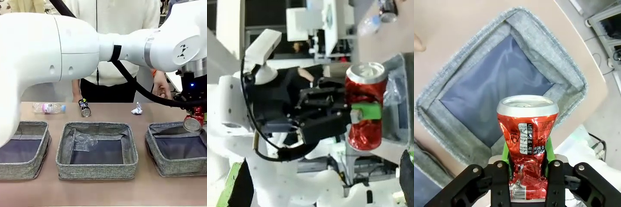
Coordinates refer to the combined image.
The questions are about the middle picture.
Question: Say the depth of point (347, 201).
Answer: It's about 103.9 centimeters away.

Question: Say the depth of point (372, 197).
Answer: It's about 105.8 centimeters away.

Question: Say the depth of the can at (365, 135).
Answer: It's about 38.0 centimeters away.

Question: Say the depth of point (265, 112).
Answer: It's about 38.7 centimeters away.

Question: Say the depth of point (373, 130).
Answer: It's about 37.7 centimeters away.

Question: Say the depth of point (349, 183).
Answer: It's about 244.4 centimeters away.

